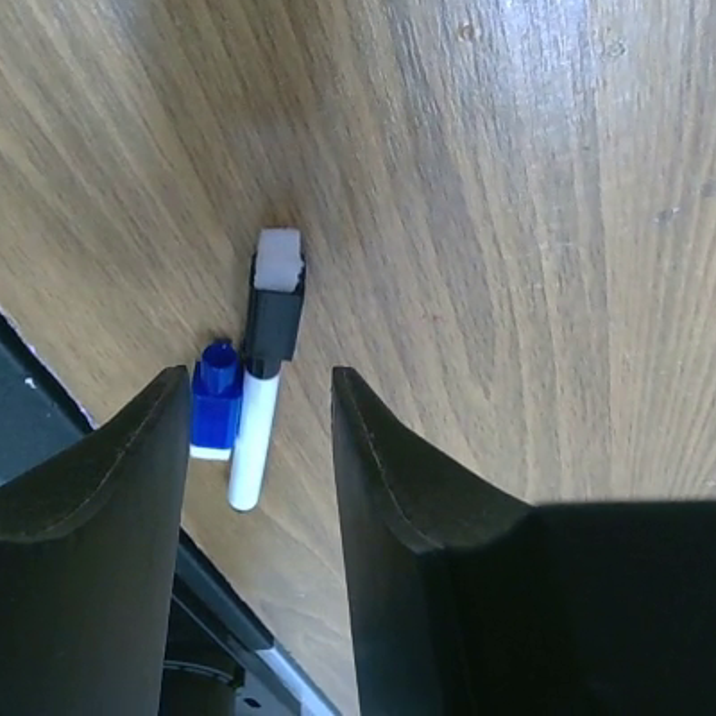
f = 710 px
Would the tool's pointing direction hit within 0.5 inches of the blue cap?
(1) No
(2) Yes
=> (1) No
